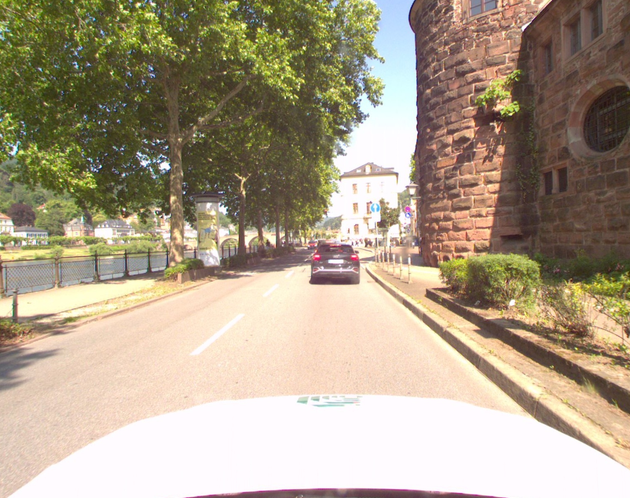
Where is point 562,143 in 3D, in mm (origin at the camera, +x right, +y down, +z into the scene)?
(8068, -3390, 12940)

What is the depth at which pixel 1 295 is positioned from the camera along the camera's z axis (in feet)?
41.0

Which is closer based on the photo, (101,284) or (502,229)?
(502,229)

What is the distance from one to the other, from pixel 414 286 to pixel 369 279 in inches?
187

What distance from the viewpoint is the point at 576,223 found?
12.5m

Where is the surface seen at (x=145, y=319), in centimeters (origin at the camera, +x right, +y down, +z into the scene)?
(-375, 154, 912)

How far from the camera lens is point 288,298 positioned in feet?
36.8

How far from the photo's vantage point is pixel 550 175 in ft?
46.7

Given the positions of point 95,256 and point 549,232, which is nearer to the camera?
point 549,232

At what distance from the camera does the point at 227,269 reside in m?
24.4

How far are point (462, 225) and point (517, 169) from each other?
9.22ft

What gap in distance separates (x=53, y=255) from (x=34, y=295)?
2.19 m

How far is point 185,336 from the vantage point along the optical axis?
697 centimetres

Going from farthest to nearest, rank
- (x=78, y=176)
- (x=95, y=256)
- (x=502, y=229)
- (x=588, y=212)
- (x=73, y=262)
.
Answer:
(x=95, y=256) → (x=73, y=262) → (x=502, y=229) → (x=78, y=176) → (x=588, y=212)

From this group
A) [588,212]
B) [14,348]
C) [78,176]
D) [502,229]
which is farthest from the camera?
[502,229]

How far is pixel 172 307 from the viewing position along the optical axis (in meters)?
10.8

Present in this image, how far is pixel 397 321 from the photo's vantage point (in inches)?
304

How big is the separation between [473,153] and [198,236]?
1444cm

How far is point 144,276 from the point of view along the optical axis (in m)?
20.2

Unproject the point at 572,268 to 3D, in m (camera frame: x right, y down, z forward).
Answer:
(6.95, 0.51, 10.80)

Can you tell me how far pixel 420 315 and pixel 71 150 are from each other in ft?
40.4

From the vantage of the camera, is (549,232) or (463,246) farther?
(463,246)

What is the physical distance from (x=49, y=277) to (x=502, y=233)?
16533 mm
